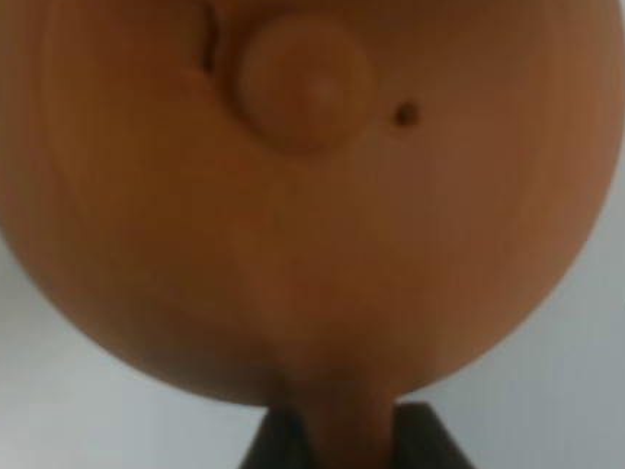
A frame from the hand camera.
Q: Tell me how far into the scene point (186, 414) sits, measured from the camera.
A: I'd estimate 32 centimeters.
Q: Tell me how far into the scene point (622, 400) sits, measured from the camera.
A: I'd estimate 42 centimeters.
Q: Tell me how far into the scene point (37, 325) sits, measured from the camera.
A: I'd estimate 24 centimeters.
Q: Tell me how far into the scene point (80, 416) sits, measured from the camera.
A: I'd estimate 27 centimeters.
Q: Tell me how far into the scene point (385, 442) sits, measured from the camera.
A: I'd estimate 11 centimeters.
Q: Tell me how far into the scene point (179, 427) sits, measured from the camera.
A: I'd estimate 32 centimeters.
